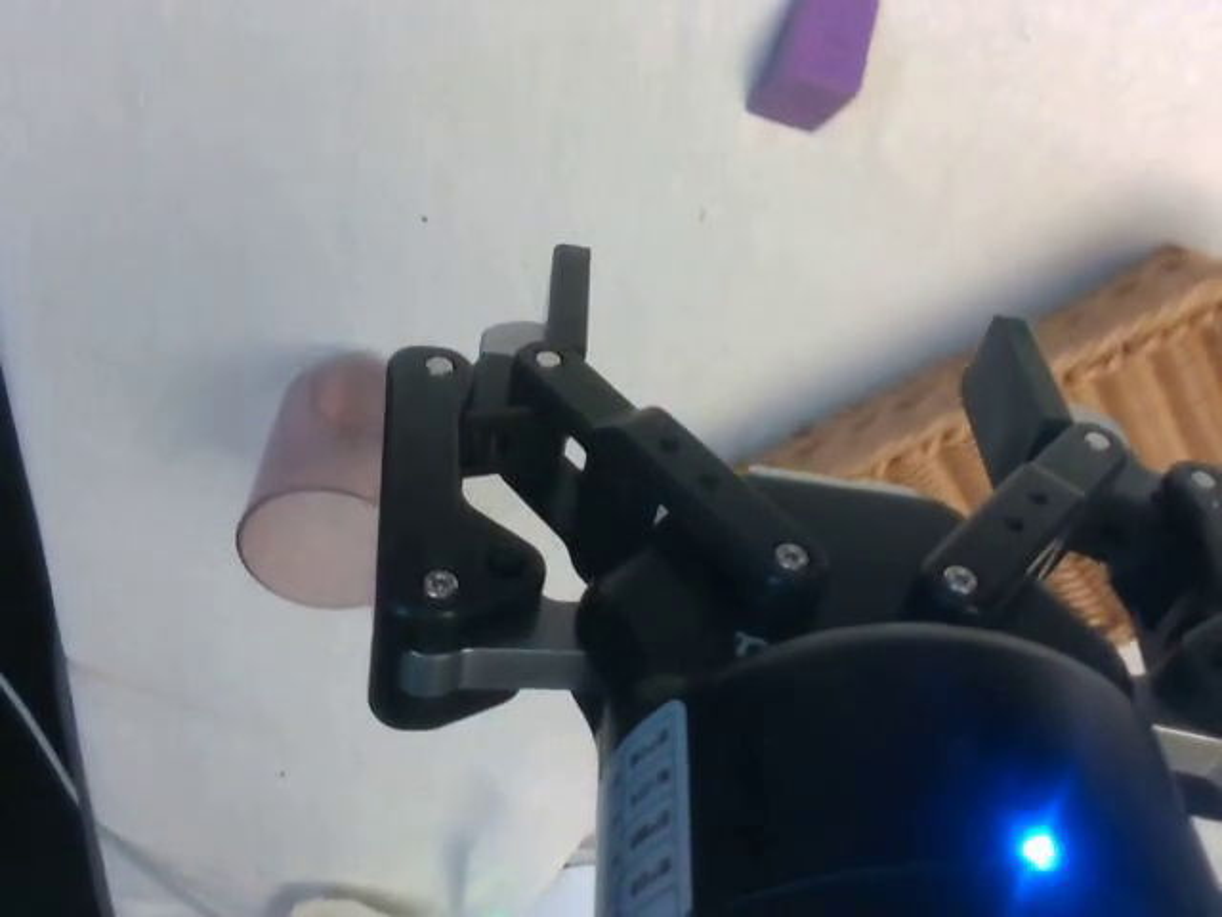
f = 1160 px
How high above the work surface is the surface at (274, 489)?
Its height is 95 mm.
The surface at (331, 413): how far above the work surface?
Its height is 47 mm.
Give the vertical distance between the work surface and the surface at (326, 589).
It's 100 mm up.
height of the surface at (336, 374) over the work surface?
Its height is 15 mm.
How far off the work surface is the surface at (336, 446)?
Its height is 73 mm.
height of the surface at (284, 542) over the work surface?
It's 100 mm up.
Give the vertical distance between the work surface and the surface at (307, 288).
It's 0 mm up.
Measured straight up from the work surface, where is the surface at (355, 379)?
Its height is 16 mm.
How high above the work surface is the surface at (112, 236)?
Its height is 0 mm.
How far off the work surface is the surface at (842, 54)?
Its height is 23 mm.
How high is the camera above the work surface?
The camera is at 430 mm.
